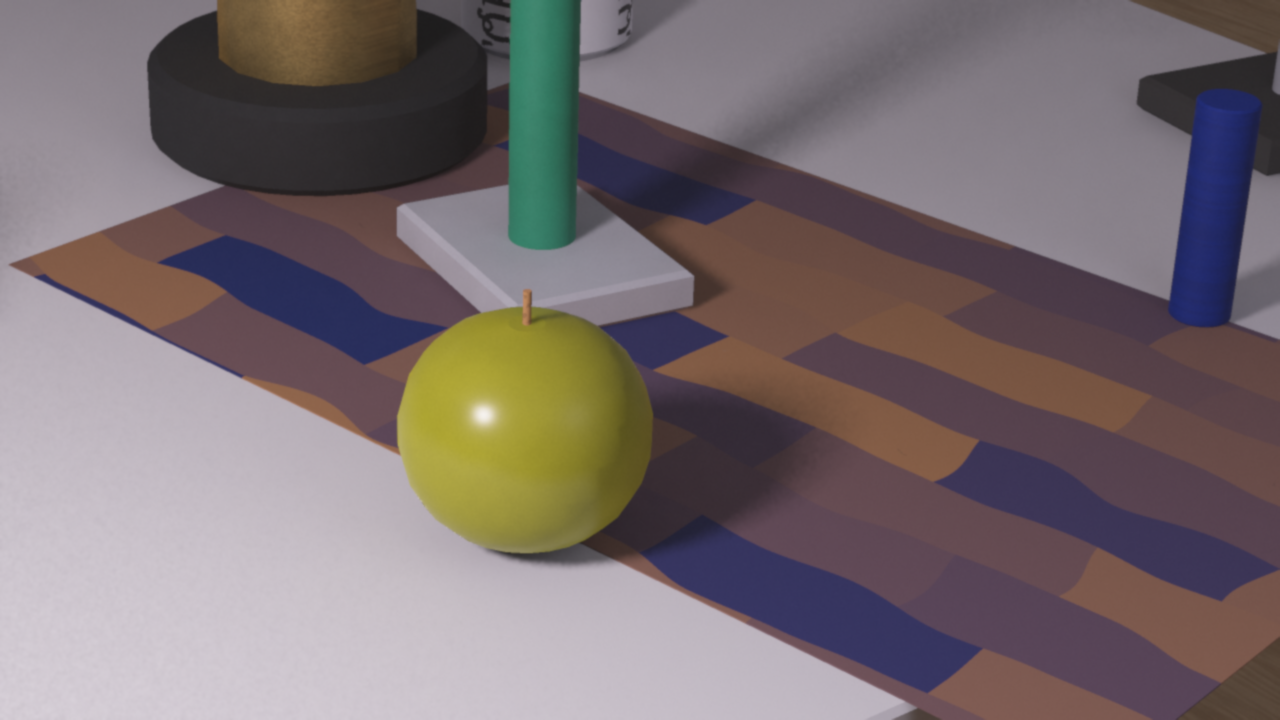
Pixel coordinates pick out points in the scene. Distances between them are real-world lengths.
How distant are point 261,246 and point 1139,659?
1.221 feet

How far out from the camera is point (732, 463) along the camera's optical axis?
81.5cm

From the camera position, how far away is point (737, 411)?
2.775 feet

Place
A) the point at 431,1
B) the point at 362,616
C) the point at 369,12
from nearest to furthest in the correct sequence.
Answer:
1. the point at 362,616
2. the point at 369,12
3. the point at 431,1

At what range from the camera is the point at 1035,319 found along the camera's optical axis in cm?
91.3

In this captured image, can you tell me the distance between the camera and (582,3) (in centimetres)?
110.9

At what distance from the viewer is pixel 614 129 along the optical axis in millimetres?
1056

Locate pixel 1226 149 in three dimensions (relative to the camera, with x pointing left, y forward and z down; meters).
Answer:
(-0.195, 0.881, -0.070)

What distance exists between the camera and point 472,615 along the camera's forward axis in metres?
0.734

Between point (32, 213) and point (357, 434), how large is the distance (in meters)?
0.210

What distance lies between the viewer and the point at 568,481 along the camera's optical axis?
729mm

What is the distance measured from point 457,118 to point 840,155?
0.154 meters

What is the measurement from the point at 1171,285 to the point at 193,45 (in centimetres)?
38.6

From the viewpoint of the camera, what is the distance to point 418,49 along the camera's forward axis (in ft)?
3.381

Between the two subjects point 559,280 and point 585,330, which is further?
point 559,280

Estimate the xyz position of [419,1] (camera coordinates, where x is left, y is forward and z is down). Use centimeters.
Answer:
(9.9, 118.7, -16.1)

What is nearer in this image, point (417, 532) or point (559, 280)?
point (417, 532)

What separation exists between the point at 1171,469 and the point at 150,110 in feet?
1.395

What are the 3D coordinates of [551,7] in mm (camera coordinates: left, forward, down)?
(29, 875, -117)

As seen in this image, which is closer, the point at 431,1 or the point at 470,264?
the point at 470,264

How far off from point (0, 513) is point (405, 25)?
0.305 metres

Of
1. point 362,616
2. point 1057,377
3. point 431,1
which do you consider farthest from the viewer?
point 431,1

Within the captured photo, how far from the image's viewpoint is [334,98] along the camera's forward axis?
982 mm
